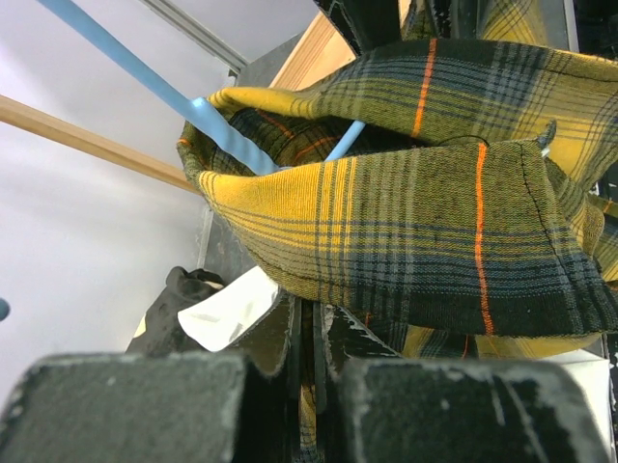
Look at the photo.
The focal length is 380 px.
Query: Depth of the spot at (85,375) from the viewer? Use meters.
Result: Estimated at 0.03 meters.
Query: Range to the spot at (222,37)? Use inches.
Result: 38 inches from the camera.
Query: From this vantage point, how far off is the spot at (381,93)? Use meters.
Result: That's 0.13 meters.
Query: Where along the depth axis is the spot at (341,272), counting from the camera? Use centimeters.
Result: It's 10 centimeters away.
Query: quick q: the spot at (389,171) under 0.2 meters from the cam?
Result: yes
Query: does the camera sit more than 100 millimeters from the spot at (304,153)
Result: yes
